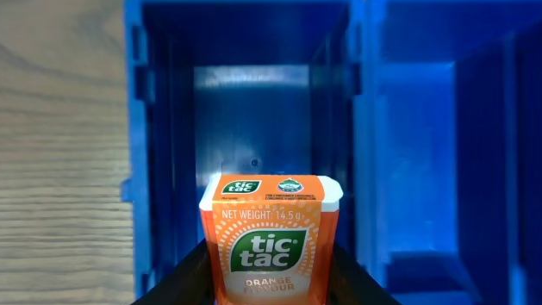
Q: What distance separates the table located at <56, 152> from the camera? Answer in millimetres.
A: Its depth is about 189 mm.
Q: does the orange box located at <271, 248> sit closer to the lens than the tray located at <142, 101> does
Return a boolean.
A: True
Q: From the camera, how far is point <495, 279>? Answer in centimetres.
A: Point <495, 279> sits about 16.6 cm away.
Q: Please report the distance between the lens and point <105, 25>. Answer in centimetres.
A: 19.1 cm or so.
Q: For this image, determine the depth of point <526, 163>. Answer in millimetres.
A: Somewhere near 147 mm.
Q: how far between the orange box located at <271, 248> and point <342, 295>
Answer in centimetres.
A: The distance is about 2.1 cm.
